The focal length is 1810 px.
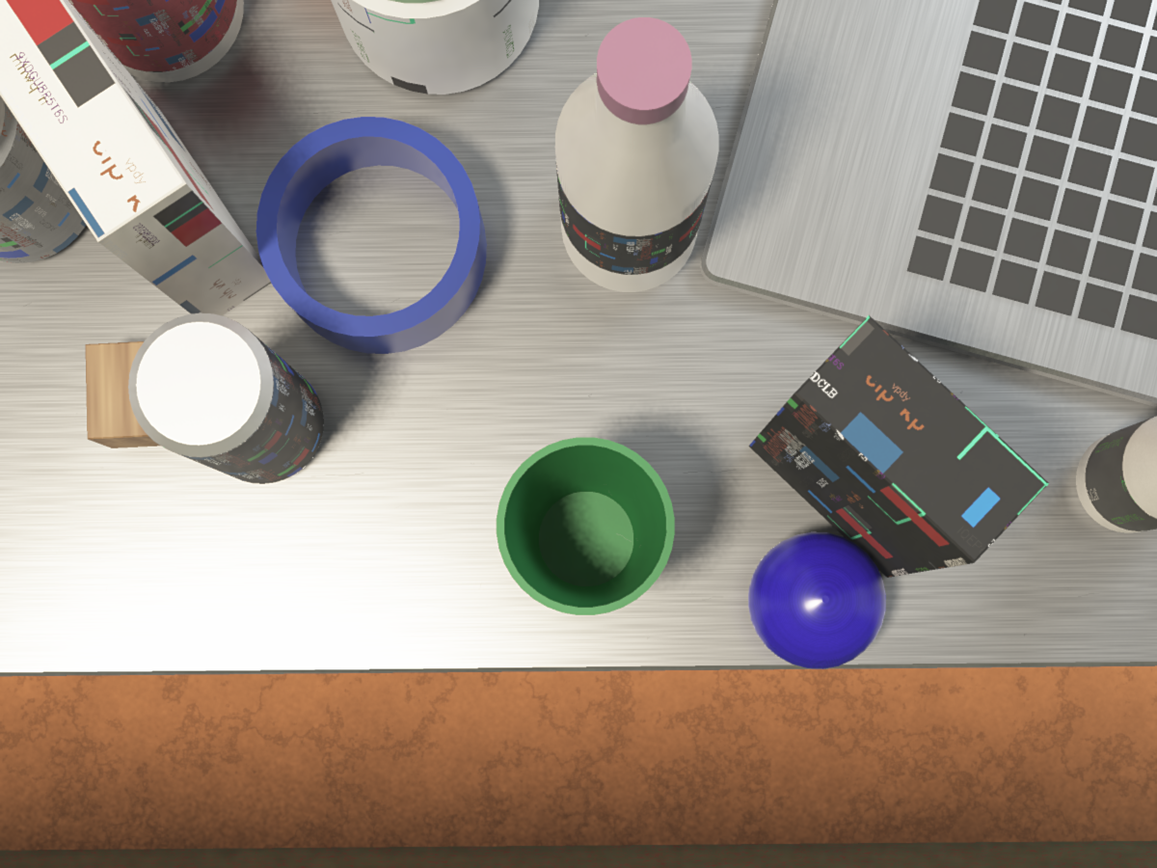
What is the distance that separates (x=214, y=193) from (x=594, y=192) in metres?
0.212

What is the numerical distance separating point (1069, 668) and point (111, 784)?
0.860 meters

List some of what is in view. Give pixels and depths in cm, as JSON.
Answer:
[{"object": "bottle", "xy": [635, 159], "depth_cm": 62.3}]

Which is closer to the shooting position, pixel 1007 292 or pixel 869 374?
pixel 869 374

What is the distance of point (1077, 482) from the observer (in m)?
0.783

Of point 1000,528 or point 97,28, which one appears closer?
point 1000,528

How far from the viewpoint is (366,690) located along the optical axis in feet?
5.311

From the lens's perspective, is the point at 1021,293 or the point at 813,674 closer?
the point at 1021,293

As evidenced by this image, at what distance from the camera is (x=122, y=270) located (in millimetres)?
799

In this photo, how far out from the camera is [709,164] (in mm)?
655

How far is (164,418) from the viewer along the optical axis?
656mm

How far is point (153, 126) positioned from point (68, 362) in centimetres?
17.0

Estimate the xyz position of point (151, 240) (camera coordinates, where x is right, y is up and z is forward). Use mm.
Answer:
(-154, 70, 653)

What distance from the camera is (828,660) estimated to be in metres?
0.736

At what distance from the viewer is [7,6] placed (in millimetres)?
629

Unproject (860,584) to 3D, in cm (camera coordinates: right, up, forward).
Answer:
(11.4, -6.1, 73.0)

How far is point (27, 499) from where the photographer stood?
788 mm

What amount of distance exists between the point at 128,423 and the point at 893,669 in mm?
1007
